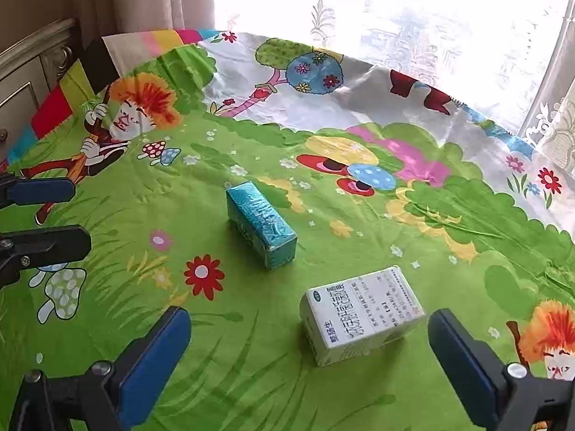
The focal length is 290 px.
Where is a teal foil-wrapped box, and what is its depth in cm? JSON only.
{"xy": [262, 224], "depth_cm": 21.0}
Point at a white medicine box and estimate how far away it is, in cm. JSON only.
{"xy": [361, 314], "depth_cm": 16.1}
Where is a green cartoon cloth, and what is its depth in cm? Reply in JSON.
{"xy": [259, 425], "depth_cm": 14.6}
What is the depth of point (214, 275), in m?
0.21
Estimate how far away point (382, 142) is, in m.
0.36
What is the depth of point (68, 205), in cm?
24.4
